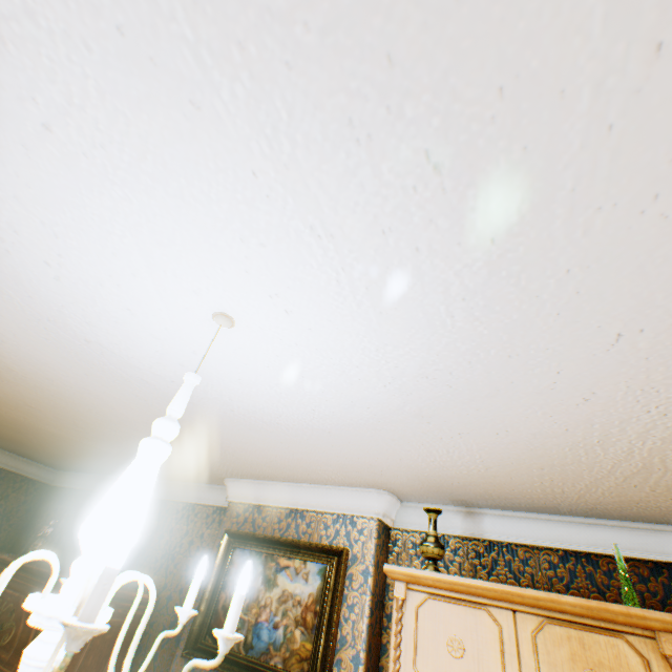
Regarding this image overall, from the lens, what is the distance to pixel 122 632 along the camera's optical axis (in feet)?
3.22

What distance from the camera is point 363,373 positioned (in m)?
1.63

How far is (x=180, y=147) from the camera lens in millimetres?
929

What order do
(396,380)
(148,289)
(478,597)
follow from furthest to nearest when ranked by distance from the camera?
(478,597)
(396,380)
(148,289)

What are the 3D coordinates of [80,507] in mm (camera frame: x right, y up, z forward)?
(-3974, -2668, 5223)

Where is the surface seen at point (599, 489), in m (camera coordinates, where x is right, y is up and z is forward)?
(1.70, -0.99, 2.17)

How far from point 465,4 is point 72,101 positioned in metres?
0.97

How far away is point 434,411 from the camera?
5.86 ft

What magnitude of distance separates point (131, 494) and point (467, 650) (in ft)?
6.62

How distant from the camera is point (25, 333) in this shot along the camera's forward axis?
1994 millimetres

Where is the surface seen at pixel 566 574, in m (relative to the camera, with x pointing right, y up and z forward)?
(1.75, -1.81, 2.55)

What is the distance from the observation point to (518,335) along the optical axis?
124 centimetres

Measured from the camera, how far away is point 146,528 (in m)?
4.44

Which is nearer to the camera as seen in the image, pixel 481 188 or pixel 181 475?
pixel 481 188

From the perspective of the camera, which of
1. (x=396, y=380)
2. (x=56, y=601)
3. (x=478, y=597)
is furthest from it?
(x=478, y=597)

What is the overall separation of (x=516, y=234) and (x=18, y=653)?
5.10m

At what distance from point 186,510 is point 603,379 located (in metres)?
4.75

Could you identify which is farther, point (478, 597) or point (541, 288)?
point (478, 597)

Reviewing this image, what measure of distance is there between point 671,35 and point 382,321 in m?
0.96

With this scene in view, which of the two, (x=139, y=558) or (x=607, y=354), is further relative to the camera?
(x=139, y=558)

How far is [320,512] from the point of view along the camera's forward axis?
328cm

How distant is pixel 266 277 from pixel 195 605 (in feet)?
11.7

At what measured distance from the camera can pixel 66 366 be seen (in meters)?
2.27
